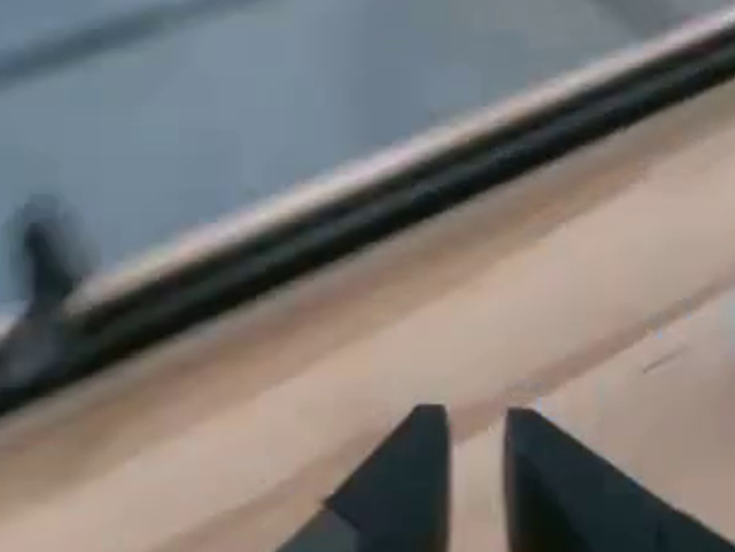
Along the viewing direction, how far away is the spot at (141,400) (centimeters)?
31.1 centimeters
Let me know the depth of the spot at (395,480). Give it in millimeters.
80 millimeters
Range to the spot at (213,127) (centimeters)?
169.9 centimeters
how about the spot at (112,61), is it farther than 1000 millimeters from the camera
Yep
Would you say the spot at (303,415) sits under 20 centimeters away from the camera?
Nope
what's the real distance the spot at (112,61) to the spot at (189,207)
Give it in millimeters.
486 millimeters
